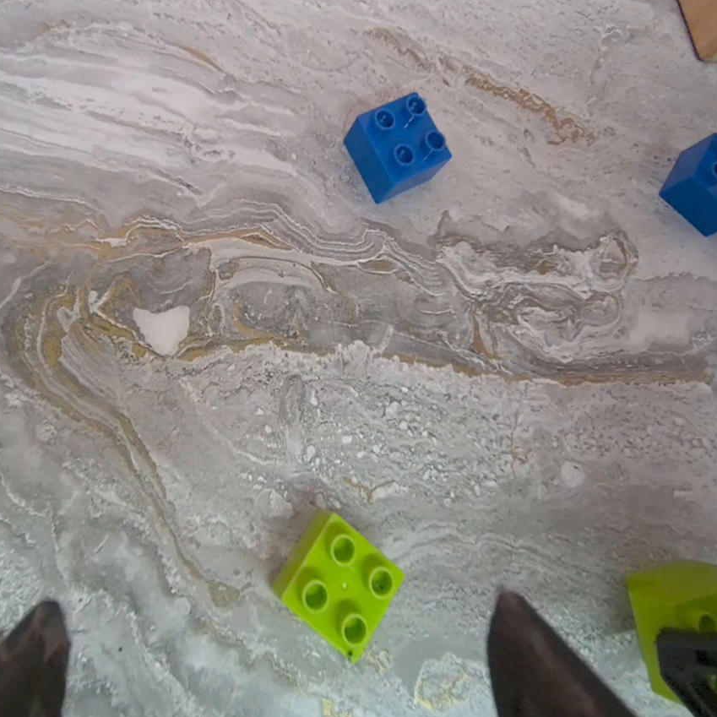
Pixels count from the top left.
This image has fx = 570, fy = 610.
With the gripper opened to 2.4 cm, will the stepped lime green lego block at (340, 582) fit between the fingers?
no
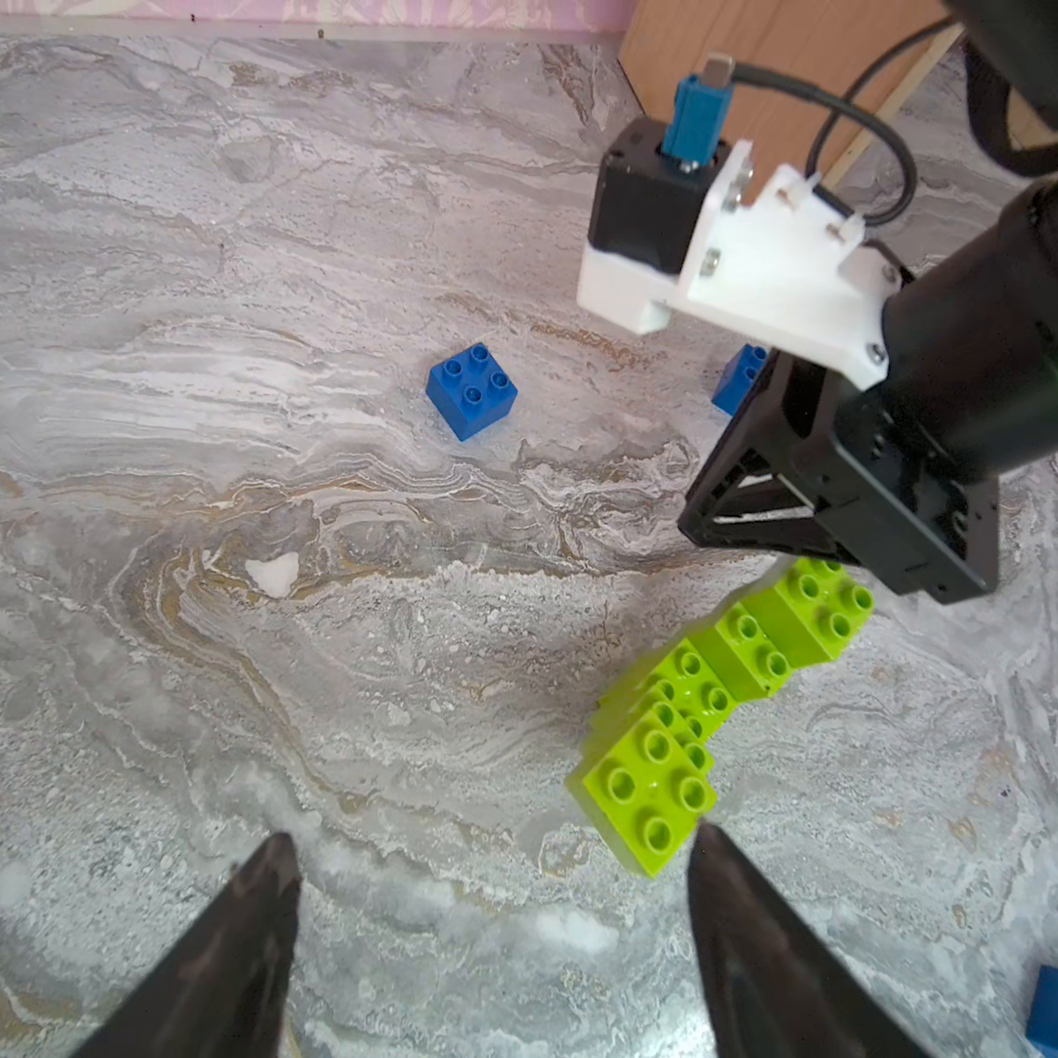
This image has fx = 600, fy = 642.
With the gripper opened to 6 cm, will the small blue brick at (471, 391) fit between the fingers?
yes
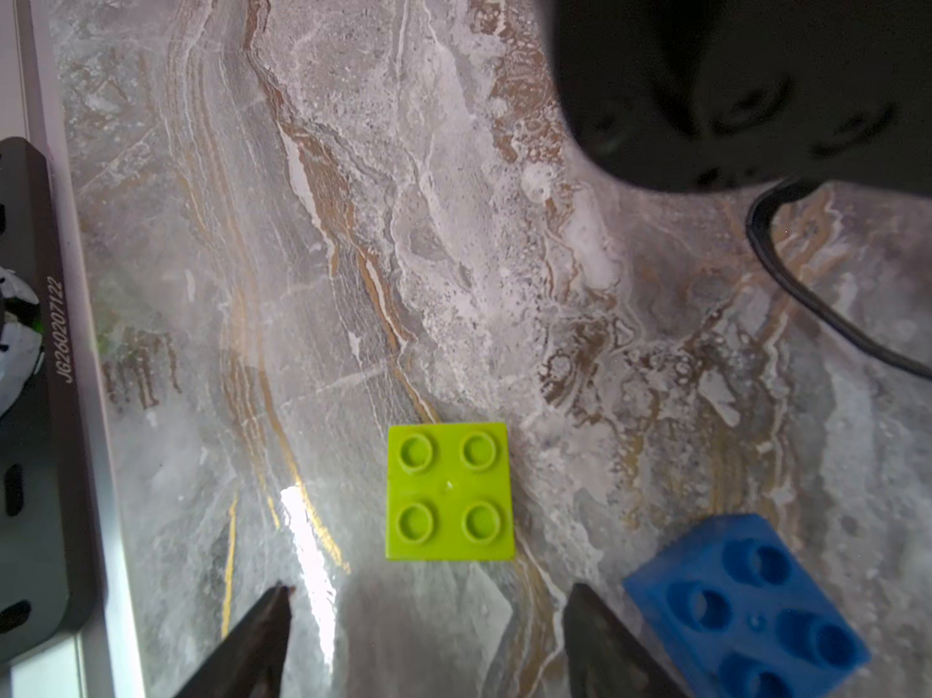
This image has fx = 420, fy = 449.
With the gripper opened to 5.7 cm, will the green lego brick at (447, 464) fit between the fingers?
yes
